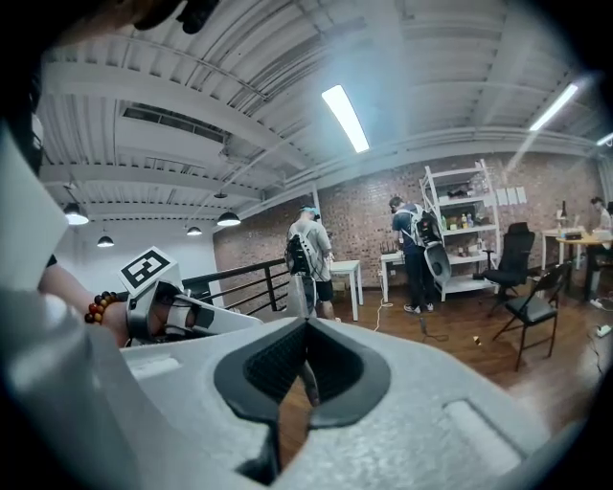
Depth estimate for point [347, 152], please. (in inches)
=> 111.1 in.
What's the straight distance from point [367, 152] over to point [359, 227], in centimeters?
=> 147.5 cm or so.
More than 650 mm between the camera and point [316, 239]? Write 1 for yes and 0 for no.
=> 1
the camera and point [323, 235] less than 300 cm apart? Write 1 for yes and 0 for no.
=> 1
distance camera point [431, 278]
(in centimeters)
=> It's 159.1 cm away.
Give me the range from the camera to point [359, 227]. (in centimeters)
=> 290.4 cm or so.
